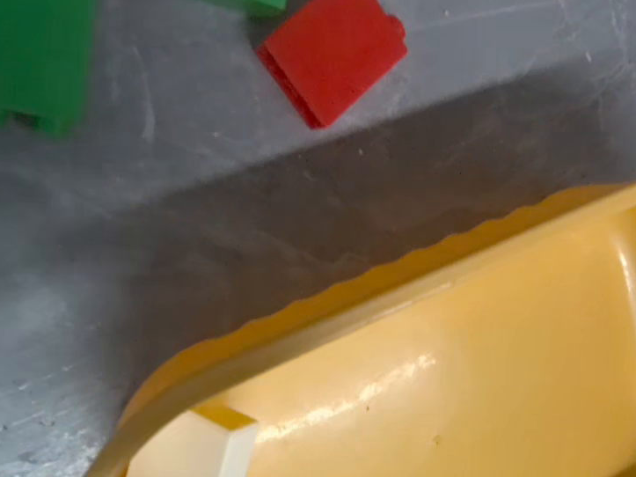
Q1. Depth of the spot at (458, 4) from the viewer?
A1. About 21.0 cm from the camera.

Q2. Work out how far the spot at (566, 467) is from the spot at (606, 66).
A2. Around 15.7 cm.

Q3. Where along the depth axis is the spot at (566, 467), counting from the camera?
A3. It's roughly 24.3 cm from the lens.

